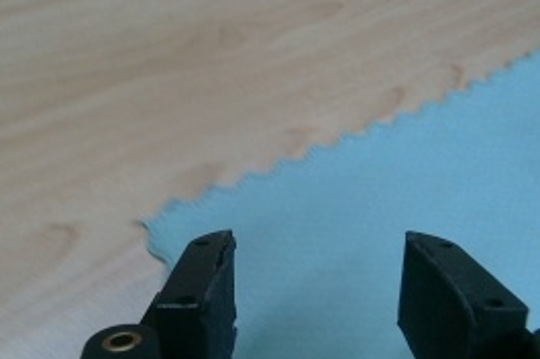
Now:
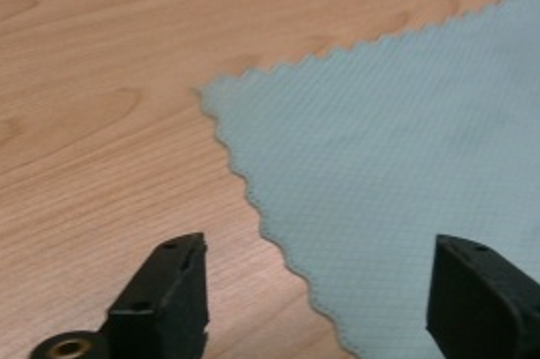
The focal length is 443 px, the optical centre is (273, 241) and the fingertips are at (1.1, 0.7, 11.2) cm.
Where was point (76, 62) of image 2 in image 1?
out of view
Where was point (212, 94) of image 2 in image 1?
[162, 227]
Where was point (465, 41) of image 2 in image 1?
[471, 122]
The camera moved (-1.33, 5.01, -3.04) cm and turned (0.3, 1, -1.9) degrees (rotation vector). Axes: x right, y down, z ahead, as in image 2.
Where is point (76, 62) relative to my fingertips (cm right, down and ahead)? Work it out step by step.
Match in image 1: out of view, so can't triangulate
Estimated depth: about 16.5 cm
Right of the camera = (x - centre x) * depth / focal length = (76 - 273) * 16.5 / 443 = -7.3 cm
Down from the camera = (y - centre y) * depth / focal length = (62 - 241) * 16.5 / 443 = -6.7 cm
From the fingertips = (right, down, depth) - fingertips = (-7.3, -6.7, 16.5) - (1.1, 0.7, 11.2) = (-8.4, -7.4, 5.3) cm
Between the fingers? no
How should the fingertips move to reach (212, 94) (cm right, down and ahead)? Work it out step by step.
Match in image 1: (162, 227)
Lens distortion: small
Corrected for the turn = (162, 227) rotated by (-0.3, -1, 1.9) degrees = (154, 225)
Parallax in y = 225 - 94 = 131 px
Pixels from centre = 225 - 241 = -16 px
Depth = (focal length * move down - pixels from centre * move ahead) / parallax = (443 * 5.01 - (-16) * (-3.04)) / 131 = (2219.43 - 48.64) / 131 = 2170.79 / 131 = 16.6 cm
Right of the camera = (x - centre x) * depth / focal length = (212 - 273) * 16.6 / 443 = -2.3 cm
Down from the camera = (y - centre y) * depth / focal length = (94 - 241) * 16.6 / 443 = -5.5 cm
From the fingertips = (right, down, depth) - fingertips = (-2.3, -5.5, 16.6) - (1.1, 0.7, 11.2) = (-3.4, -6.2, 5.4) cm
Between the fingers? no
